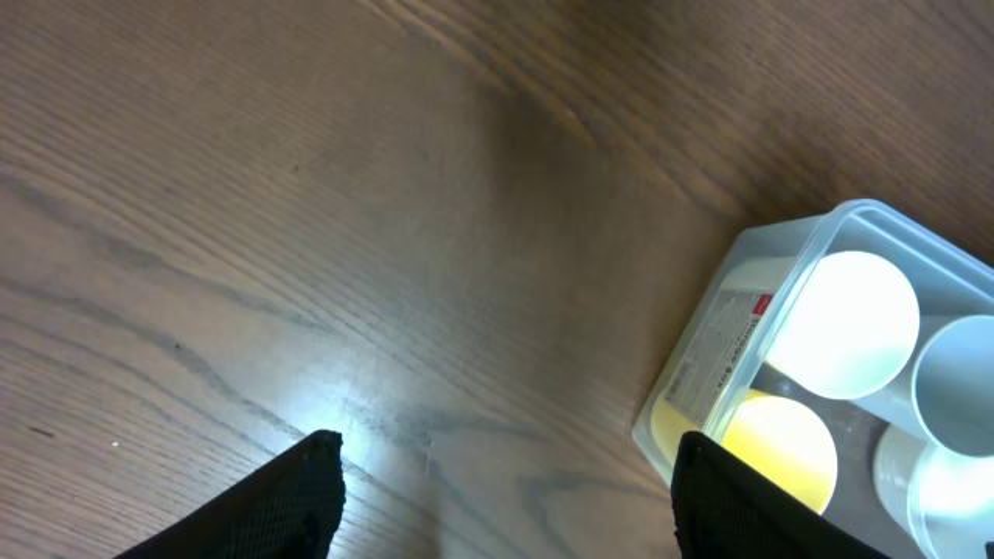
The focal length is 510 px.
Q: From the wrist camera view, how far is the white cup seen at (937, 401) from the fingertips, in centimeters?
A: About 29.7cm
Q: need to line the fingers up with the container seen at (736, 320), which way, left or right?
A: Right
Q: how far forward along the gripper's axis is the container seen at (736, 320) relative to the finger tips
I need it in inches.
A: About 6.5in
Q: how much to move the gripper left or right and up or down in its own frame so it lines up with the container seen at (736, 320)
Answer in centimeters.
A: Right by 12.8cm, then down by 6.7cm
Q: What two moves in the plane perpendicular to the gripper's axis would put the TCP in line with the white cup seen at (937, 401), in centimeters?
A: Right by 23.7cm, then down by 10.6cm
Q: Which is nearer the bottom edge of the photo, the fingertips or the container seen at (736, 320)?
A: The fingertips
